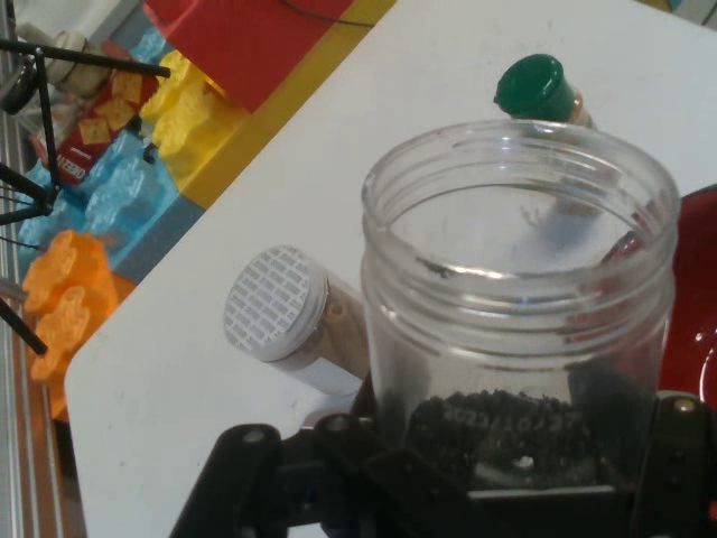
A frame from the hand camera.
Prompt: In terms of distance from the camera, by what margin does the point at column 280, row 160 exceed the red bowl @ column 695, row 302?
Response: 31.8 cm

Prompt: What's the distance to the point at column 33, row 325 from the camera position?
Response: 95.8 cm

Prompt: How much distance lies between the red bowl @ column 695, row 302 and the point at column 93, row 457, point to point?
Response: 50.7 cm

